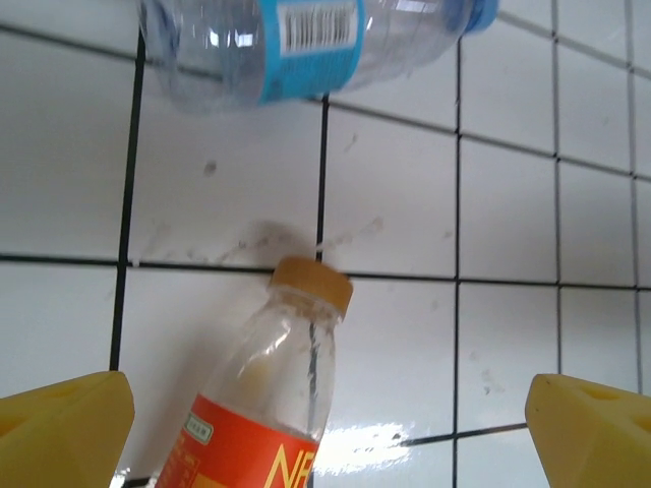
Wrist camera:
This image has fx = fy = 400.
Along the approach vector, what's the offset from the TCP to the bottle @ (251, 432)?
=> 3.4cm
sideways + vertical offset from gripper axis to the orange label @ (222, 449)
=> 3.9cm left, 6.1cm down
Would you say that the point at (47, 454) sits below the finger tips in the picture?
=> yes
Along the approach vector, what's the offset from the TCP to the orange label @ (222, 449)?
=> 3.0cm
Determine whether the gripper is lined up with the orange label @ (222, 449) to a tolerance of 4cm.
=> no
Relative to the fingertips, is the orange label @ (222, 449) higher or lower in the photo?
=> lower
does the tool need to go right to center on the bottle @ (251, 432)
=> no
